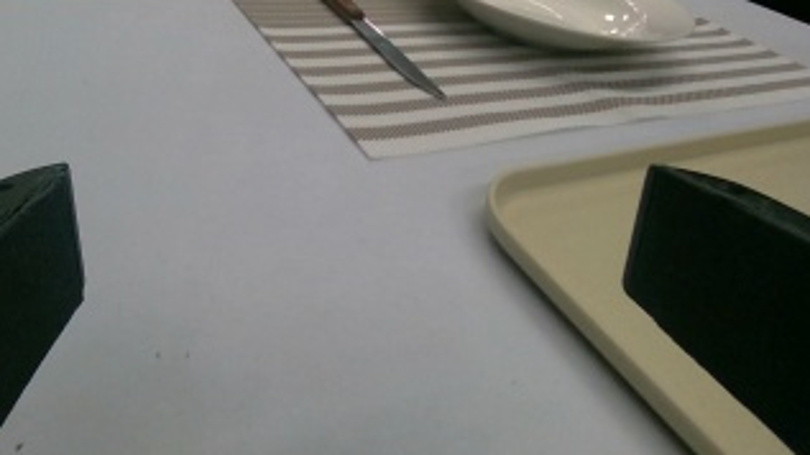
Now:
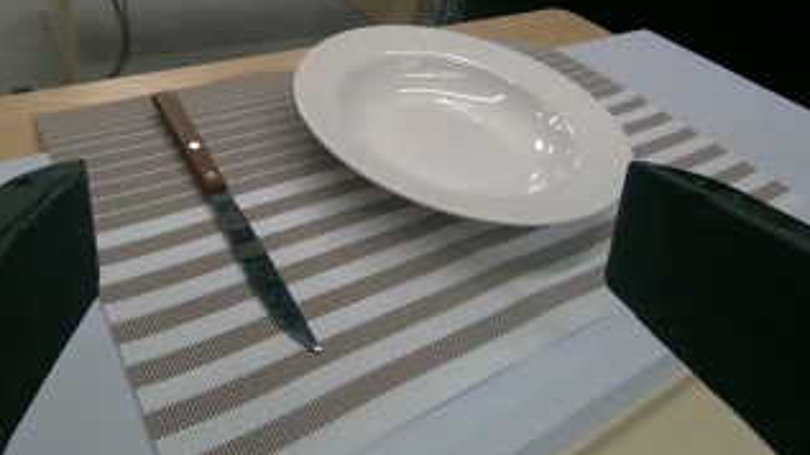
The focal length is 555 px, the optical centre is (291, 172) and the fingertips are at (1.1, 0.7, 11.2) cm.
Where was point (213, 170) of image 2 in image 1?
[354, 5]
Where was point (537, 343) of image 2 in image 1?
[616, 120]
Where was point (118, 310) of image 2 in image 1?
[296, 62]
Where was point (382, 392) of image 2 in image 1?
[495, 122]
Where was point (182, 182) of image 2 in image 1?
[328, 14]
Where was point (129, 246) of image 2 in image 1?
[296, 37]
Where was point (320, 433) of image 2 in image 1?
[452, 132]
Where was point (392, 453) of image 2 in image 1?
[506, 149]
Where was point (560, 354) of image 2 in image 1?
[634, 128]
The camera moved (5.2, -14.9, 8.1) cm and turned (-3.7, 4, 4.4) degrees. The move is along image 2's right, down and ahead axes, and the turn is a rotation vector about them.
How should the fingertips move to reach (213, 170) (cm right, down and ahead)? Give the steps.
Same point in image 1: (354, 5)
Lens distortion: small
Without the rotation = (354, 5) rotated by (3.7, -4, -4.4) degrees = (301, -37)
Parallax in y = -37 − 170 = -207 px
Pixels from centre = -37 − 172 = -209 px
Depth = (focal length × move down − pixels from centre × move ahead) ÷ parallax = (555 × (-14.9) − (-209) × 8.1) ÷ (-207) = (-8269.5 − (-1692.9)) ÷ (-207) = -6576.6 ÷ (-207) = 31.8 cm
Right of the camera = (x − centre x) × depth ÷ focal length = (213 − 291) × 31.8 ÷ 555 = -4.5 cm
Down from the camera = (y − centre y) × depth ÷ focal length = (170 − 172) × 31.8 ÷ 555 = -0.1 cm
From the fingertips = (right, down, depth) − fingertips = (-4.5, -0.1, 31.8) − (1.1, 0.7, 11.2) = (-5.6, -0.8, 20.6) cm
Between the fingers? no
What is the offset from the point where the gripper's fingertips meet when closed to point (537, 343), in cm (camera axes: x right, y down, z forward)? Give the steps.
Same point in image 1: (616, 120)
Lens distortion: small
Without the rotation = (616, 120) rotated by (3.7, -4, -4.4) degrees = (563, 63)
Parallax in y = 63 − 343 = -280 px
Pixels from centre = 63 − 172 = -109 px
Depth = (focal length × move down − pixels from centre × move ahead) ÷ parallax = (555 × (-14.9) − (-109) × 8.1) ÷ (-280) = (-8269.5 − (-882.9)) ÷ (-280) = -7386.6 ÷ (-280) = 26.4 cm
Right of the camera = (x − centre x) × depth ÷ focal length = (537 − 291) × 26.4 ÷ 555 = 11.7 cm
Down from the camera = (y − centre y) × depth ÷ focal length = (343 − 172) × 26.4 ÷ 555 = 8.1 cm
From the fingertips = (right, down, depth) − fingertips = (11.7, 8.1, 26.4) − (1.1, 0.7, 11.2) = (10.6, 7.4, 15.2) cm
Between the fingers? no
